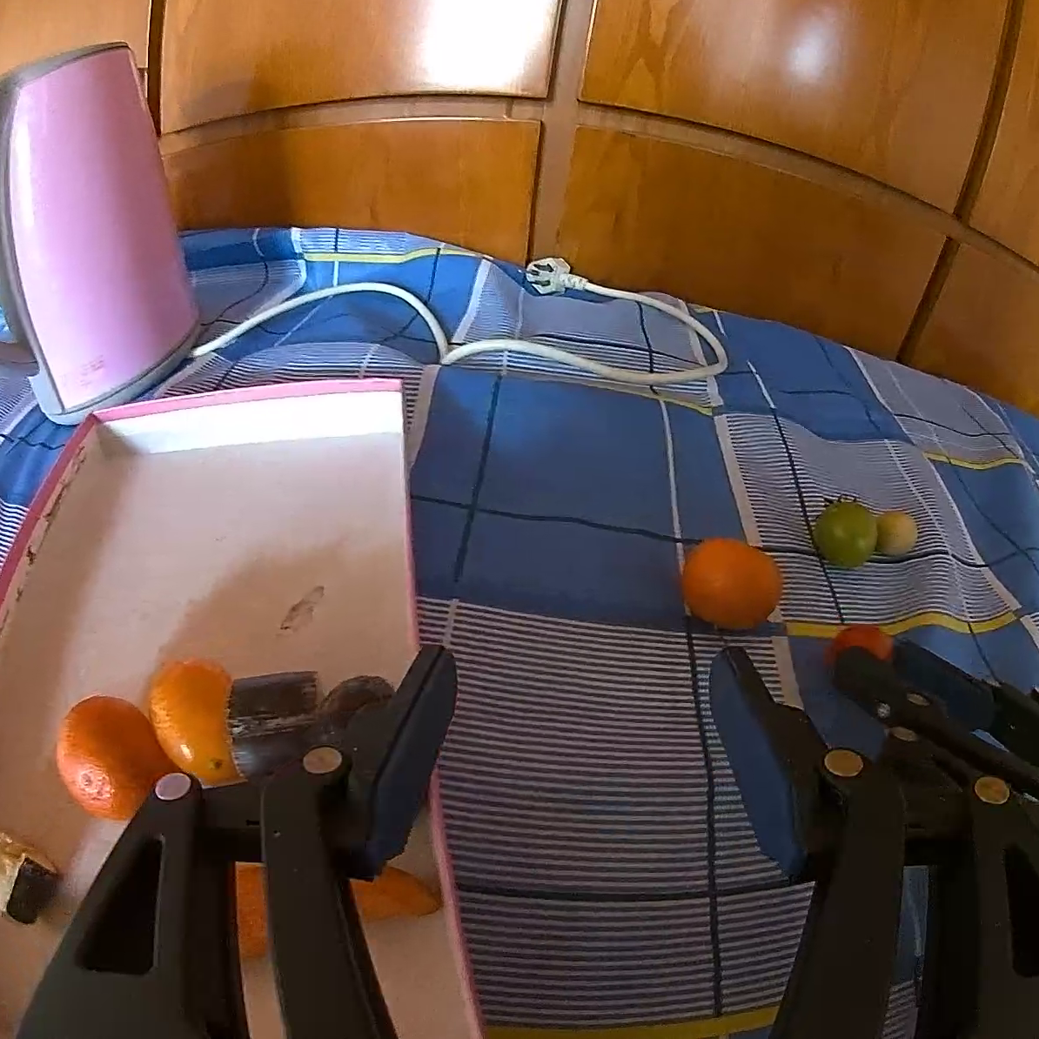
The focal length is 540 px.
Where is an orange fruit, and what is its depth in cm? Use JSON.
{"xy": [734, 585], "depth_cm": 19.3}
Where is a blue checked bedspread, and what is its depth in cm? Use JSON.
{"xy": [618, 888], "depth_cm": 13.1}
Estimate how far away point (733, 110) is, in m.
0.322
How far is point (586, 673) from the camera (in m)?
0.187
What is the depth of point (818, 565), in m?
0.249
